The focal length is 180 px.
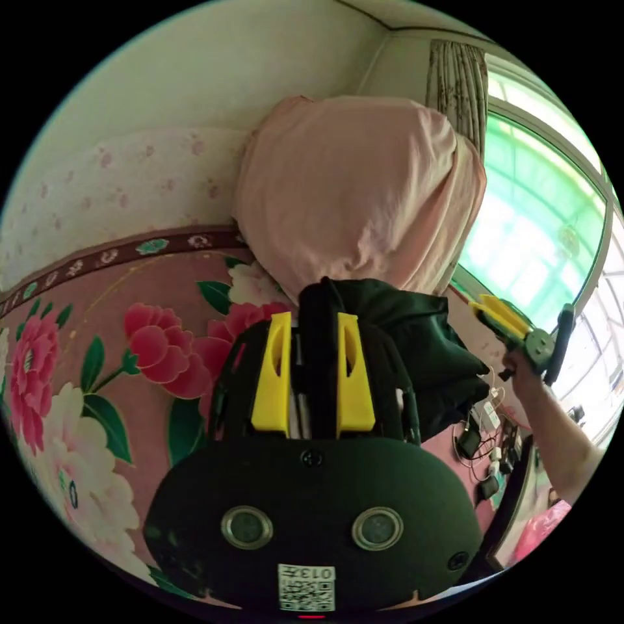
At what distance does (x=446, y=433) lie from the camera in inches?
13.61

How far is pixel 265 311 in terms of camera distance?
42.4 cm

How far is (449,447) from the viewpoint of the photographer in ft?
1.039
